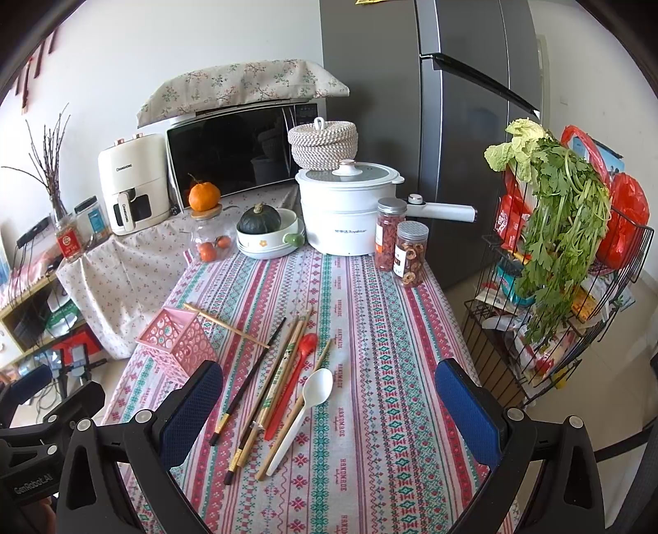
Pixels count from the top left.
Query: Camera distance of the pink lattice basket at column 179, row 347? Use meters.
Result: Approx. 0.276 meters
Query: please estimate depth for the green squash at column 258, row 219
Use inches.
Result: Approx. 21.6 inches
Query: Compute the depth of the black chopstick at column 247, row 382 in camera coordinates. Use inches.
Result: Approx. 13.1 inches
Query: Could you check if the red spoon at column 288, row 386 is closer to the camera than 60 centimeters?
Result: Yep
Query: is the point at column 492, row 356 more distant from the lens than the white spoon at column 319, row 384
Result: Yep
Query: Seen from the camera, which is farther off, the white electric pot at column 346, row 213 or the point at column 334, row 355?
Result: The white electric pot at column 346, row 213
